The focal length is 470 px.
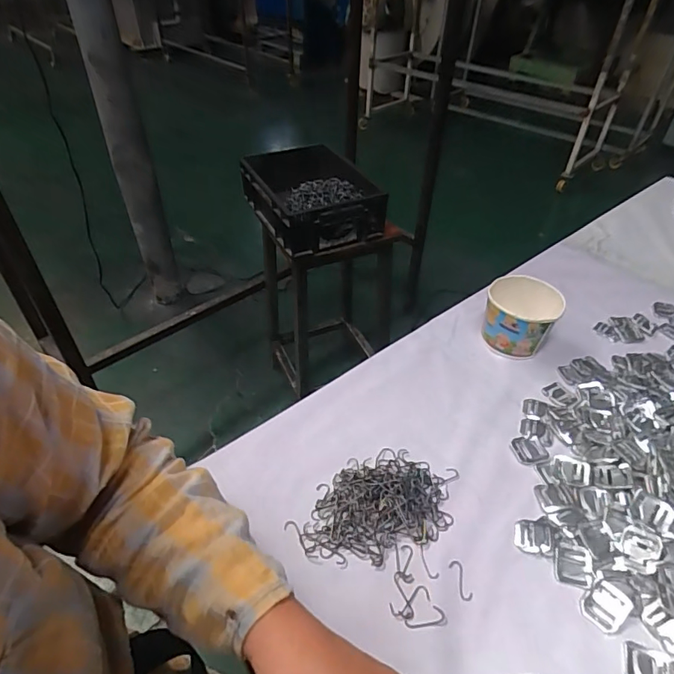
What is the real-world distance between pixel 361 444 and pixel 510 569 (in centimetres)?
18.0

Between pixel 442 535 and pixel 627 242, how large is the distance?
67.1 cm

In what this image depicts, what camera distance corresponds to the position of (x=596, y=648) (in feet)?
1.222

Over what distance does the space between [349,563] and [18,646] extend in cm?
27.0

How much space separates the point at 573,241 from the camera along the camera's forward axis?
0.835 m

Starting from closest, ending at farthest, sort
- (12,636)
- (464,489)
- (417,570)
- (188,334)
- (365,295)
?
(12,636) → (417,570) → (464,489) → (188,334) → (365,295)

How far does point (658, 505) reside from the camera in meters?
0.433

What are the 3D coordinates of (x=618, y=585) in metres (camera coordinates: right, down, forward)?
(0.243, 0.214, 0.403)

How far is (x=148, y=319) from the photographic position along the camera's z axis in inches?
73.88

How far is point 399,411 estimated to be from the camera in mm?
541

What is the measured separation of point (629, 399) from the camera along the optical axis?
539mm

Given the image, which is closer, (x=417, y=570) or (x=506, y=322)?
(x=417, y=570)

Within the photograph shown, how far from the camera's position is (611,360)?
603 millimetres

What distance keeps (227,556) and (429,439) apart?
28.9 centimetres

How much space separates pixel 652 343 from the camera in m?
0.631

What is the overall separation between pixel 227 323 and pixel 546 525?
1.361 m

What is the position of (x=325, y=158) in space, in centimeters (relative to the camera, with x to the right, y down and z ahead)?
(-2.8, -45.2, 118.2)

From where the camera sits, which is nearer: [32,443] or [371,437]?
[32,443]

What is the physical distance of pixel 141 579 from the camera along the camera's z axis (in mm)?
288

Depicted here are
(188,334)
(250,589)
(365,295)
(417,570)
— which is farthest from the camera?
(365,295)

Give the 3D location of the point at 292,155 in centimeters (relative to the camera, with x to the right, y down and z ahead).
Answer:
(-11.3, -45.9, 118.1)

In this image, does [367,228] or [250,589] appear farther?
[367,228]

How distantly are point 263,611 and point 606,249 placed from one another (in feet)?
2.675
